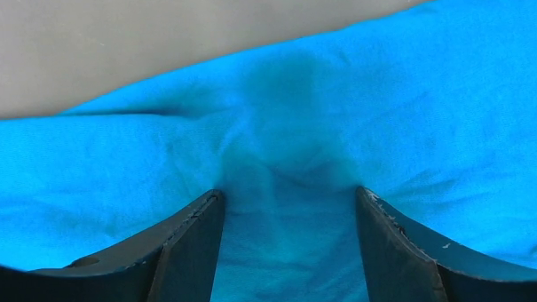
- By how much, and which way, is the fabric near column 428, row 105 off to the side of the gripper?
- I'd say 5.4 cm right.
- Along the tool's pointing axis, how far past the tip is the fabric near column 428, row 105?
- 1.9 cm forward.
